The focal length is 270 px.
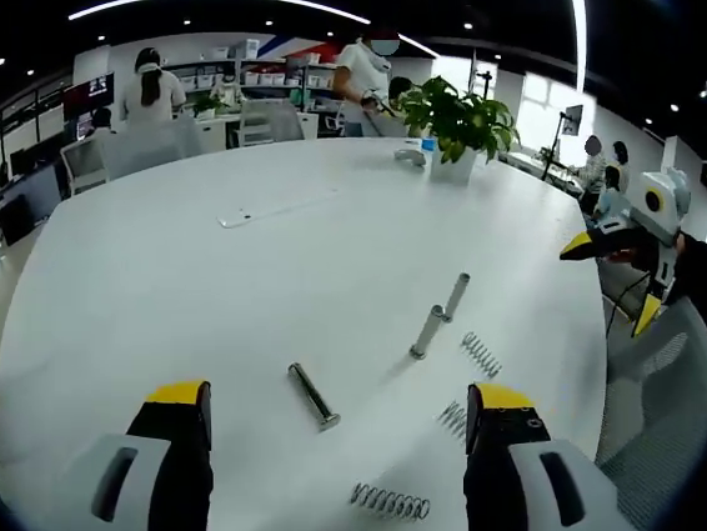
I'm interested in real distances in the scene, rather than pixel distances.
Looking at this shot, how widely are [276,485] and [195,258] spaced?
293 millimetres

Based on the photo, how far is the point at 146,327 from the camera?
0.676 ft

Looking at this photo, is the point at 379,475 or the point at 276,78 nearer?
the point at 379,475

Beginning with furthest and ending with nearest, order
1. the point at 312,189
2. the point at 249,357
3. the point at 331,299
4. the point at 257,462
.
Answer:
the point at 312,189, the point at 331,299, the point at 249,357, the point at 257,462

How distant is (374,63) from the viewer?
1196 mm

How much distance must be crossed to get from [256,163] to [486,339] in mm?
737

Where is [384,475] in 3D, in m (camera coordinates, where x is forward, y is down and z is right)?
(0.141, 0.146, 0.023)

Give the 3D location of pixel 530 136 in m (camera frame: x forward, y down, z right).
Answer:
(3.747, -2.419, 3.367)

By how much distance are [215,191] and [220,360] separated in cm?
43.3

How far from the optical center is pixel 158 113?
1302 mm

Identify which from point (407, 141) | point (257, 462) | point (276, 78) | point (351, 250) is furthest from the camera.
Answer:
point (276, 78)

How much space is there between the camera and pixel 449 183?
762 millimetres

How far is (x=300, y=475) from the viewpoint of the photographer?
5.33 inches

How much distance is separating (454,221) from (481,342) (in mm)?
316

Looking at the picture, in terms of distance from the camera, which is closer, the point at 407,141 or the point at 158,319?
the point at 158,319

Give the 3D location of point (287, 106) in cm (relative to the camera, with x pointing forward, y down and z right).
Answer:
(215.7, -152.3, -61.7)

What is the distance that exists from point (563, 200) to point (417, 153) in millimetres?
943

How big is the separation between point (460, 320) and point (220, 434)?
10.32 inches

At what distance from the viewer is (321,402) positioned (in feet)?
0.577

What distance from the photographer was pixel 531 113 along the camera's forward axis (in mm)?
3542

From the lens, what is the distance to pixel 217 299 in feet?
0.851

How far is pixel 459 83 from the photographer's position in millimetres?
4171

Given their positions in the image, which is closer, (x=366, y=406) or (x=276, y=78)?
(x=366, y=406)
